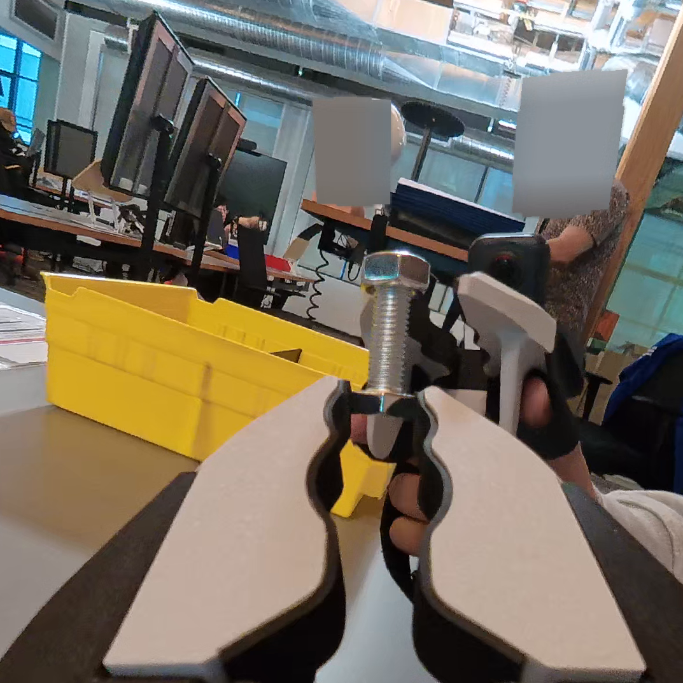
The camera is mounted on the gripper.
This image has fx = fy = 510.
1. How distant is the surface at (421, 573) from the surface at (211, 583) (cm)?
3.1 centimetres.
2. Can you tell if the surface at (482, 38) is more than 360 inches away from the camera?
No.
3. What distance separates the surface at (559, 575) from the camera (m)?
0.068 metres.
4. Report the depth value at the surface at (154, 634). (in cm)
6.4 centimetres.
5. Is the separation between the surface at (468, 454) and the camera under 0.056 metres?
No.
